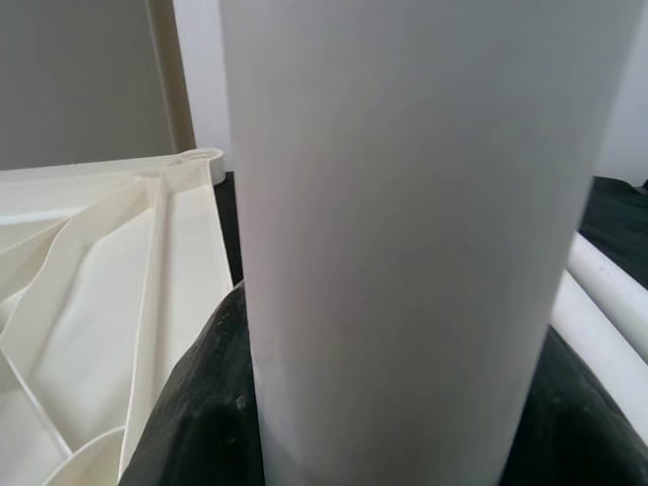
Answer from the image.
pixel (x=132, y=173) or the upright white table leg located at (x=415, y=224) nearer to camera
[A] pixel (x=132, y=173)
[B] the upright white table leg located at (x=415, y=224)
B

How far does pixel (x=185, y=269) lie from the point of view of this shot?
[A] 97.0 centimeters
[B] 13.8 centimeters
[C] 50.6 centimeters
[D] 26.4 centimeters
D

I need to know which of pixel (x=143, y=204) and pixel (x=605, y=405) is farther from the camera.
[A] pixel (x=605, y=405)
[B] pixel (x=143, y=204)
B

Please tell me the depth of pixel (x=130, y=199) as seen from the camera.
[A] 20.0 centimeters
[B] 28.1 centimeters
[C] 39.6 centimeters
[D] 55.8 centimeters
C

